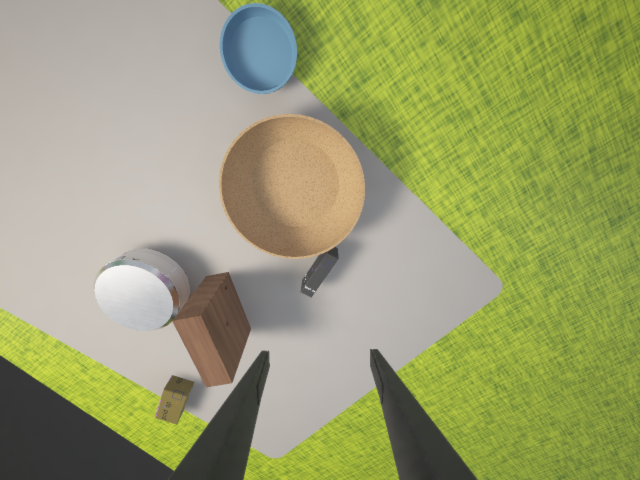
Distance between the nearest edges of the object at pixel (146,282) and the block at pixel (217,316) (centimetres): 1.8cm
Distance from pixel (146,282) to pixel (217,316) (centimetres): 8.0cm
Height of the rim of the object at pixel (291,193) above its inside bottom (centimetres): 3.2cm
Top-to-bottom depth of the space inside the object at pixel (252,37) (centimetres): 1.2cm
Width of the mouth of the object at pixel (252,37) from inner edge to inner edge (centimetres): 5.6cm
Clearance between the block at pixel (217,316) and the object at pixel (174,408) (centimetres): 9.7cm
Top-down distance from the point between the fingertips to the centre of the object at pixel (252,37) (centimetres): 16.8cm
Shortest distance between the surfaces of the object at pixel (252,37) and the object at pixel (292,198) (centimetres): 2.2cm
